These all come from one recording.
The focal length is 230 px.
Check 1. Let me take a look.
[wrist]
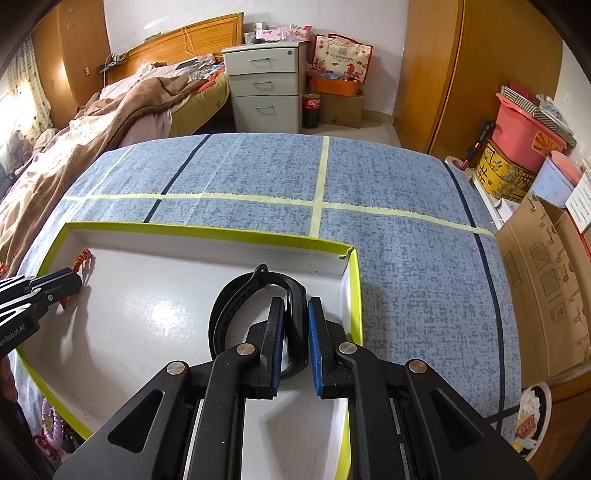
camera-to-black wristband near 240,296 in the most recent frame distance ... 124 mm
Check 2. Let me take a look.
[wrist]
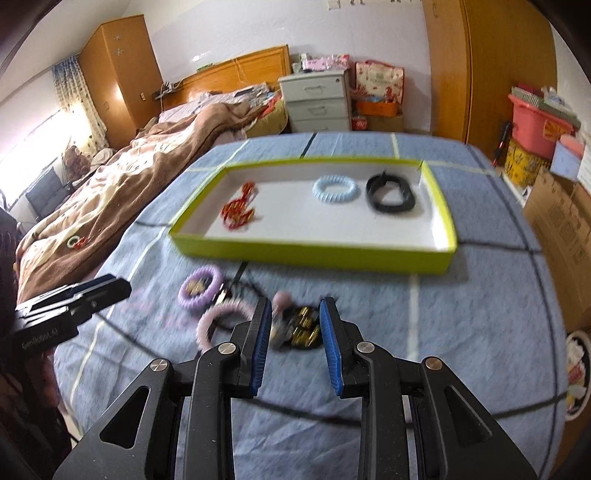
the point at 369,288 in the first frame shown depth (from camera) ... 141 mm
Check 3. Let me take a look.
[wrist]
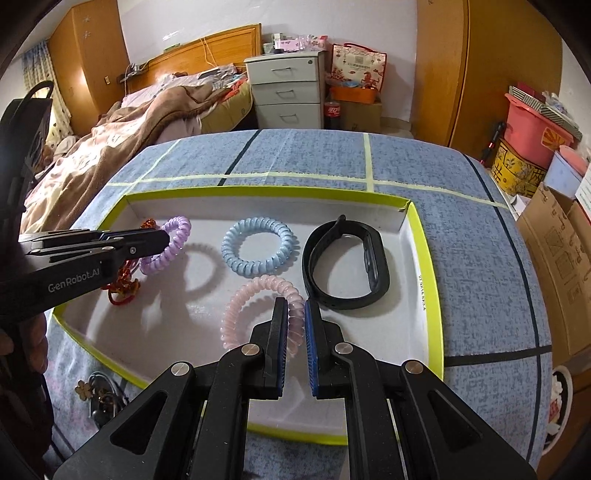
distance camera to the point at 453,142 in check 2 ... 323 mm
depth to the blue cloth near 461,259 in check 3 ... 146 mm
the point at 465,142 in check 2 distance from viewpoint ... 743 mm
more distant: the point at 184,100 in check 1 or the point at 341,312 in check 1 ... The point at 184,100 in check 1
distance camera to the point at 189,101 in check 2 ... 1694 mm
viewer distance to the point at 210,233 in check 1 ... 132 mm
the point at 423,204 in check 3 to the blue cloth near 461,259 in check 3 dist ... 66 mm
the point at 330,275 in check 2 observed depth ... 189 mm
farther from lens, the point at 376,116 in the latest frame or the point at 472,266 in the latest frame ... The point at 376,116 in the latest frame
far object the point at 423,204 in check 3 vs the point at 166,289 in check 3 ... The point at 423,204 in check 3
